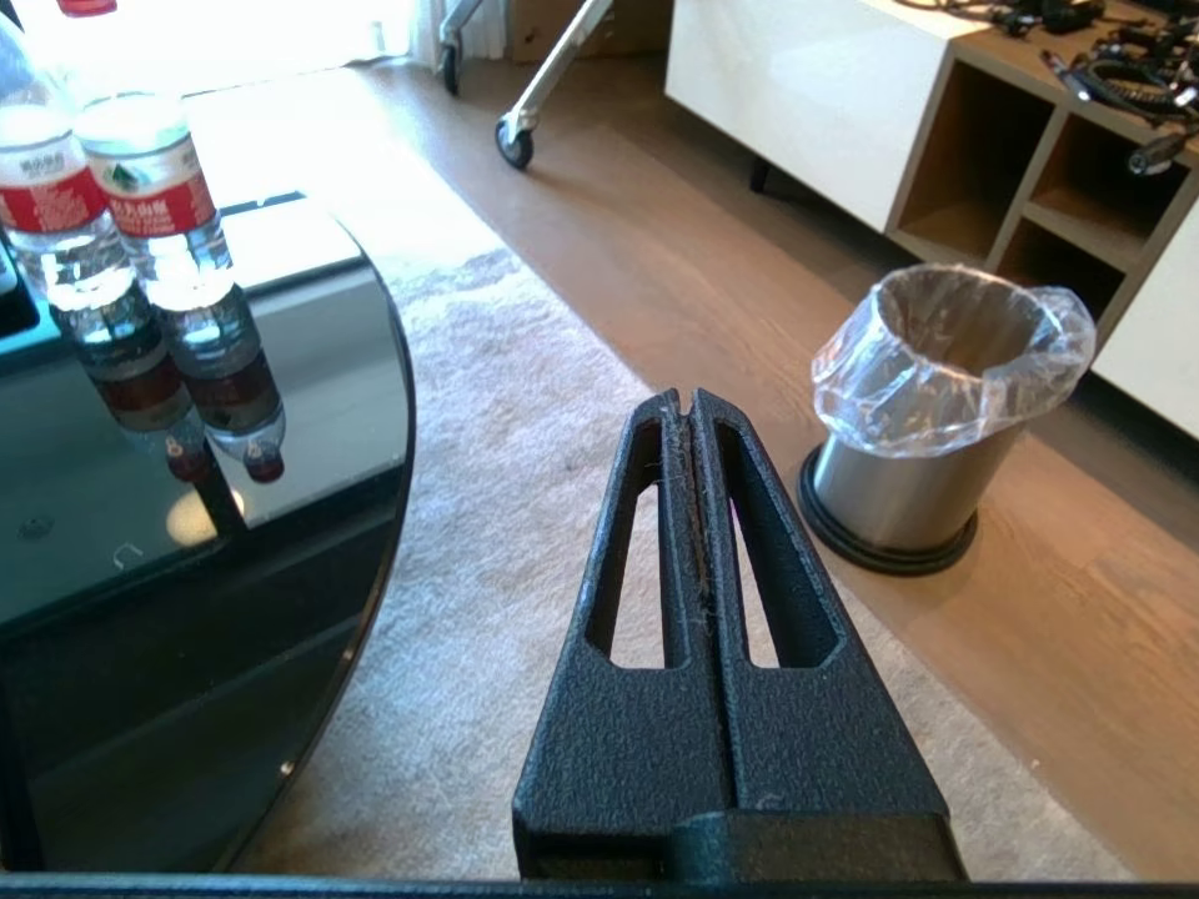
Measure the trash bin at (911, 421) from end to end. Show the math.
Real size ≈ 36.3 cm
Edge pixels: (829, 546), (1005, 281)
Size in pixels = √((1005 - 829)² + (546 - 281)²) = 318 px
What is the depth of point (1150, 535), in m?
1.066
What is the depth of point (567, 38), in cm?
148.0
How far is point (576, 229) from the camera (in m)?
1.492
